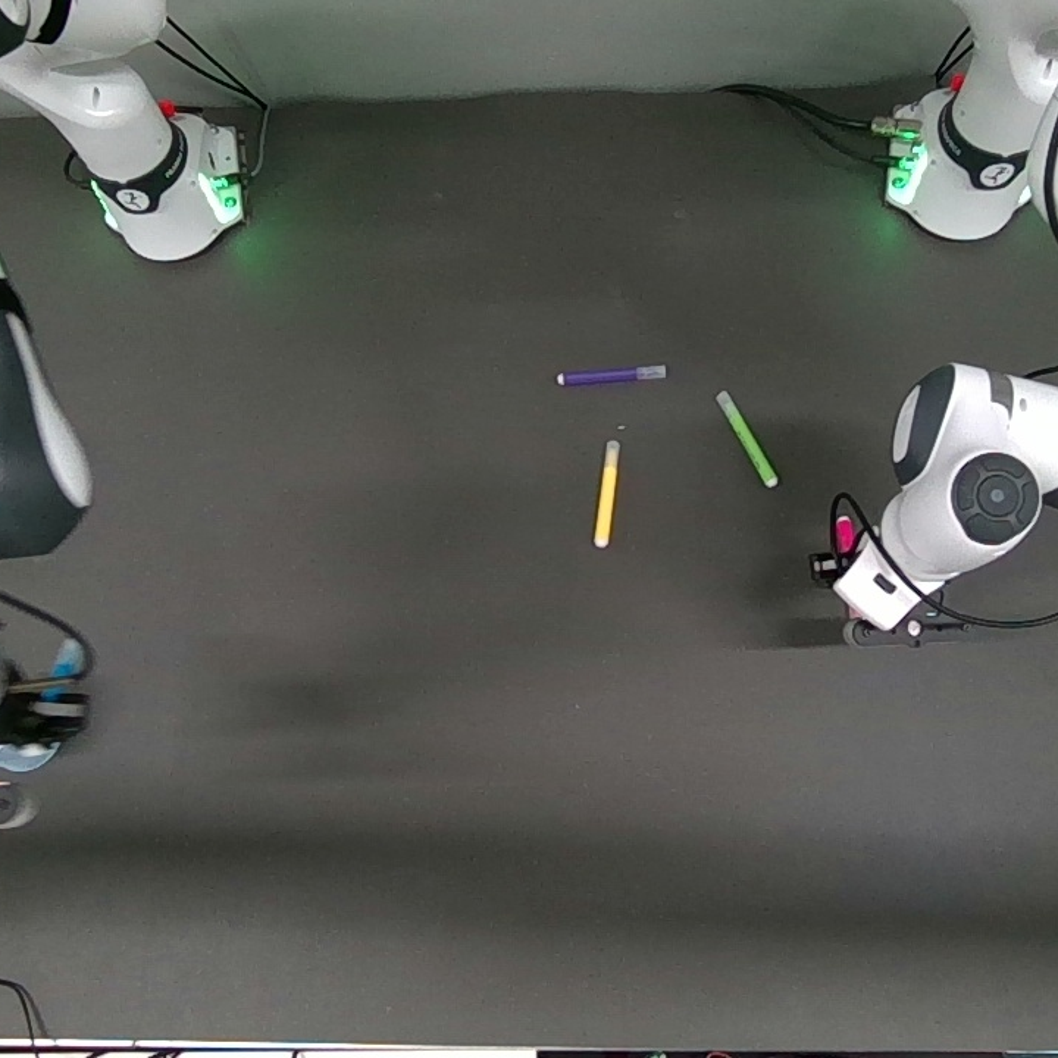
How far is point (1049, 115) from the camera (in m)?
0.655
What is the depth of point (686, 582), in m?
1.086
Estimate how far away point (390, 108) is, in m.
1.344
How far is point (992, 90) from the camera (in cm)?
103.3
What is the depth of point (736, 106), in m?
1.316
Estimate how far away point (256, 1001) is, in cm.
95.3
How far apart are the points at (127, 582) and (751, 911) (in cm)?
77.8
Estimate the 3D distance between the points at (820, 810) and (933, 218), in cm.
74.8
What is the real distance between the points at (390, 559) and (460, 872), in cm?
35.5
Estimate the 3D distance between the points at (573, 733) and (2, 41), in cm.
79.0
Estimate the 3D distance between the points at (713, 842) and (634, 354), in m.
0.580
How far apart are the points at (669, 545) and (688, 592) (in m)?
0.060
